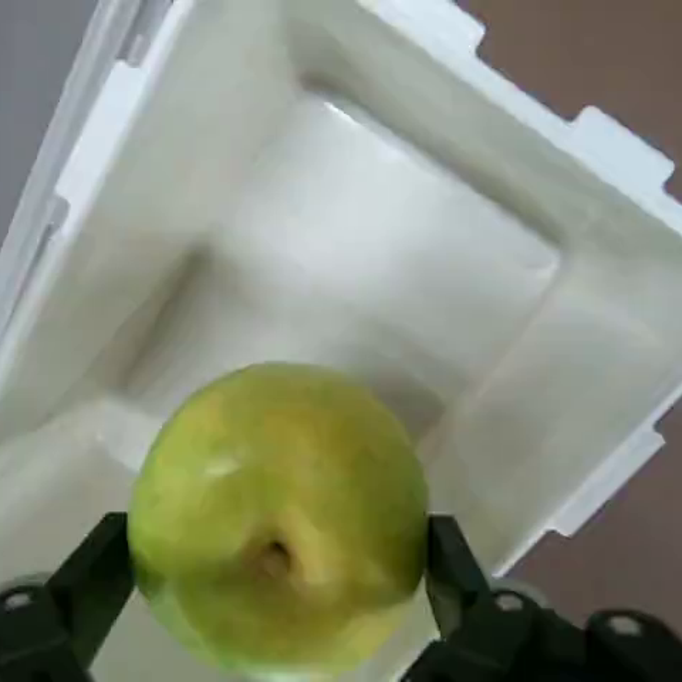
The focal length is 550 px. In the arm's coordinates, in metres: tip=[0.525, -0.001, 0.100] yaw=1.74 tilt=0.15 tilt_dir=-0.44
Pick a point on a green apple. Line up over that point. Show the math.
Green apple: pixel (276, 515)
Going straight down, the gripper lands at: (283, 527)
Offset right in the picture ≈ 0.004 m
Offset up in the picture ≈ 0.024 m
Picture right, in the arm's axes = (cos(yaw), sin(yaw)) = (cos(1.74), sin(1.74)) = (-0.168, 0.986)
Picture up, in the arm's axes = (-sin(yaw), cos(yaw)) = (-0.986, -0.168)
Move = offset right · picture right + offset up · picture up = 0.004 · (-0.168, 0.986) + 0.024 · (-0.986, -0.168) = (-0.024, 0.000) m
Target = tip + move = (0.525, -0.001) + (-0.024, 0.000) = (0.501, -0.001) m
Length of the move = √((-0.024)² + 0.000²) = 0.024 m
Lined up already (within 0.02 m)? 0.024 ≥ 0.02, so no
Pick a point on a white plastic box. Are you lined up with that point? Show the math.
White plastic box: pixel (650, 286)
Going straight down, the gripper lands at: (283, 527)
Offset right in the picture ≈ 0.101 m
Offset up in the picture ≈ 0.067 m
Picture right, in the arm's axes = (cos(yaw), sin(yaw)) = (cos(1.74), sin(1.74)) = (-0.168, 0.986)
Picture up, in the arm's axes = (-sin(yaw), cos(yaw)) = (-0.986, -0.168)
Move = offset right · picture right + offset up · picture up = 0.101 · (-0.168, 0.986) + 0.067 · (-0.986, -0.168) = (-0.083, 0.088) m
Target = tip + move = (0.525, -0.001) + (-0.083, 0.088) = (0.442, 0.087) m
Length of the move = √((-0.083)² + 0.088²) = 0.121 m
Lined up (within 0.02 m)? 0.121 ≥ 0.02, so no
